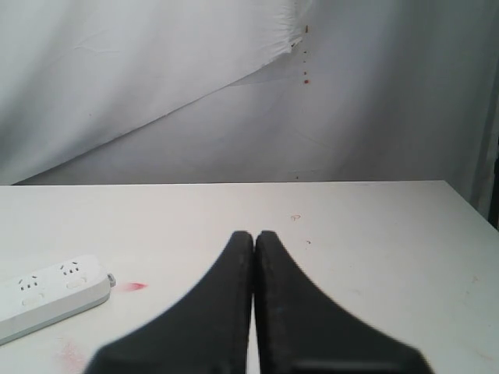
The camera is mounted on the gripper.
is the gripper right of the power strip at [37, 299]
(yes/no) Yes.
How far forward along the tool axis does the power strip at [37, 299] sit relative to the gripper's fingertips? 0.227m.
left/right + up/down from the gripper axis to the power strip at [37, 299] Left: 0.216m, down: 0.188m.
